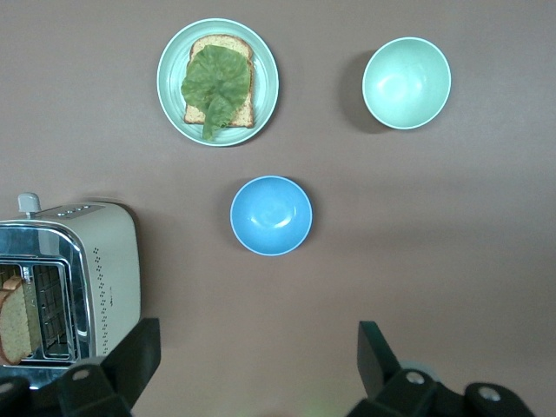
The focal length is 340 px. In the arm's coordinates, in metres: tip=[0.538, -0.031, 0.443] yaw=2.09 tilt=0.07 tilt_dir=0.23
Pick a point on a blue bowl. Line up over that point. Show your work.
Blue bowl: at (271, 212)
Going straight down, the gripper lands at: (279, 209)
Gap right in the picture ≈ -0.015 m
Gap up in the picture ≈ -0.005 m
Picture right, in the arm's axes = (cos(yaw), sin(yaw)) = (cos(2.09), sin(2.09)) = (-0.496, 0.868)
Picture up, in the arm's axes = (-sin(yaw), cos(yaw)) = (-0.868, -0.496)
Move = gap right * picture right + gap up * picture up = -0.015 * (-0.496, 0.868) + (-0.005) * (-0.868, -0.496) = (0.012, -0.011) m
New position = tip + move = (0.538, -0.031) + (0.012, -0.011) = (0.550, -0.042) m
Distance to move = sqrt(0.012^2 + (-0.011)^2) = 0.016 m
Lined up to begin with (within 0.02 m)? 0.016 < 0.02, so yes
